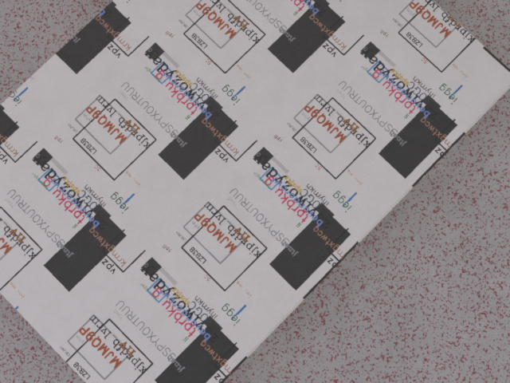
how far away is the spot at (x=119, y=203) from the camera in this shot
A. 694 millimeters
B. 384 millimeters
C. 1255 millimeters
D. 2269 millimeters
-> B.
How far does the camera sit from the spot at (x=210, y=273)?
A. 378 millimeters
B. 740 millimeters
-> A.
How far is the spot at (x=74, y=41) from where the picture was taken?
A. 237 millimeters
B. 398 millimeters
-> B.
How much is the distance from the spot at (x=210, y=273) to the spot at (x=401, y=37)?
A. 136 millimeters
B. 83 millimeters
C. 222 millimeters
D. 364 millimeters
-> A.
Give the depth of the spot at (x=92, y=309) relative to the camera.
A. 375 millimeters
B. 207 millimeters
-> A.
